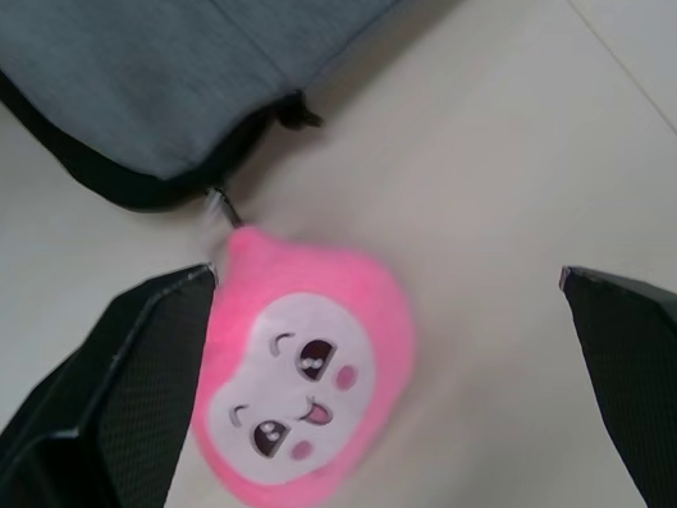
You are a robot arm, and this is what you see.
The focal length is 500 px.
Can you tell how far point 440,18 is from the camera? A rough figure will do. Write numbers in words.
two hundred forty millimetres
quick check: point 119,123 or point 128,344 closer to cam?
point 128,344
I want to know how far point 382,128 is from the camera. A rough figure will do. Write numbers in words.
two hundred twenty-three millimetres
What depth would a depth sensor at the camera report for point 236,196? A rough figure will do. Write numbers in words.
two hundred seven millimetres
Q: distance between point 236,196 and point 257,333? A rough figure will do. Write numbers in words.
sixty-four millimetres
